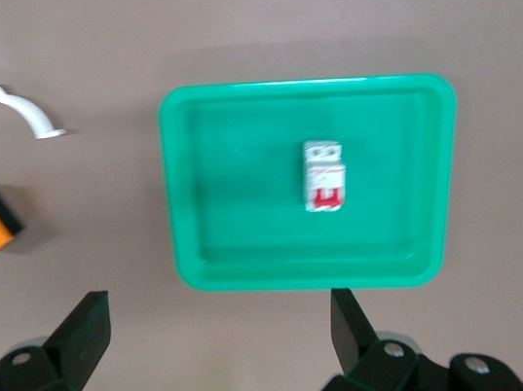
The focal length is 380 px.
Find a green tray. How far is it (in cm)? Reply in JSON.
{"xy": [223, 206], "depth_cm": 49.0}
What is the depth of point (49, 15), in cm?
43.9
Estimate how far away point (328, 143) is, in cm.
43.3
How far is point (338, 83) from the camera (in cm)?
41.7
